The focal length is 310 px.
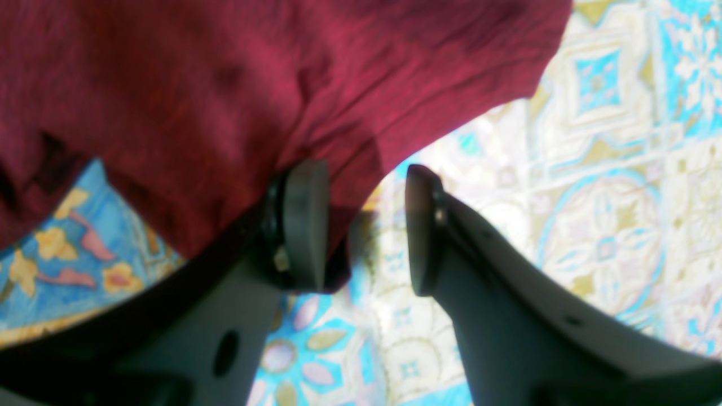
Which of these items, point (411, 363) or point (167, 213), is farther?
point (411, 363)

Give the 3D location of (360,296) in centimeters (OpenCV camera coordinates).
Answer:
(0.0, 4.4, 14.6)

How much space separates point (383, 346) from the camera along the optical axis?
0.150 meters

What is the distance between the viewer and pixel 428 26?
0.451 feet

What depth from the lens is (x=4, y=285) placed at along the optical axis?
0.117m

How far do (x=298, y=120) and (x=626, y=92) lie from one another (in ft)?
0.564

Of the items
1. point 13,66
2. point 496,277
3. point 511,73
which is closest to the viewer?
point 496,277

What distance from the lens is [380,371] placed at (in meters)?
0.151

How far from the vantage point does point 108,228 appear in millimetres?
122

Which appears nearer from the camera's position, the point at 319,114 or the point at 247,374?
the point at 247,374

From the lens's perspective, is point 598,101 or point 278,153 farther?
point 598,101

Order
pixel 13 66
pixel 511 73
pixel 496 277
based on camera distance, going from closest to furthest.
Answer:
pixel 496 277 < pixel 13 66 < pixel 511 73

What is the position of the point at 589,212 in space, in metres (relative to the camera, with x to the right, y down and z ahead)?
(0.123, 0.004, 0.165)

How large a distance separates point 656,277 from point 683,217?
1.50 inches

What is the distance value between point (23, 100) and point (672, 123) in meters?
0.301

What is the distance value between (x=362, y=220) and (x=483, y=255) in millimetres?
76

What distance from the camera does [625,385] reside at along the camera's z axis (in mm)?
41

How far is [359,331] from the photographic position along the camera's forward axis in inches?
5.79

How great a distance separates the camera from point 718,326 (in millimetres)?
195

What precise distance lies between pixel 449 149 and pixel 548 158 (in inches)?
2.15

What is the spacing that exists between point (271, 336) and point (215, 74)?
0.112 m

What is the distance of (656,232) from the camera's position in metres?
0.175

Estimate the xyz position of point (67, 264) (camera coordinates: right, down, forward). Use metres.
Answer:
(-0.116, 0.024, 0.120)
